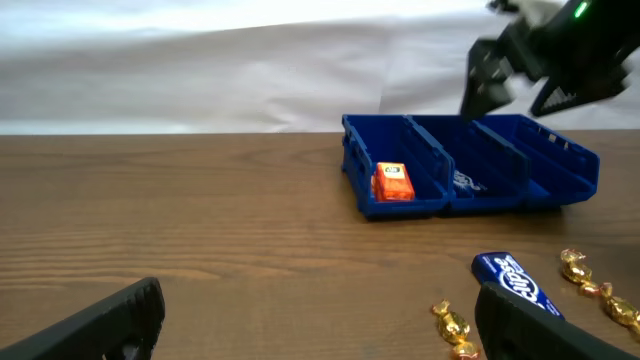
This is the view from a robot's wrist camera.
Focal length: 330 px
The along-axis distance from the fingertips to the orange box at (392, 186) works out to 28.0 cm.
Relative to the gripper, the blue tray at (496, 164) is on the right.
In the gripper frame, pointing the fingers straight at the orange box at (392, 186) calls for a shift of 7.7 cm right and 10.6 cm down.
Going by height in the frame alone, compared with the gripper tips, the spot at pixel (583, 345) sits lower.
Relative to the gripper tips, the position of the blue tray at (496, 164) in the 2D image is higher.
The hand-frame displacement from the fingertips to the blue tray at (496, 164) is 22.2 cm right, 9.8 cm down and 33.7 cm forward.
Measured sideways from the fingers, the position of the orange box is 7.7 cm right.
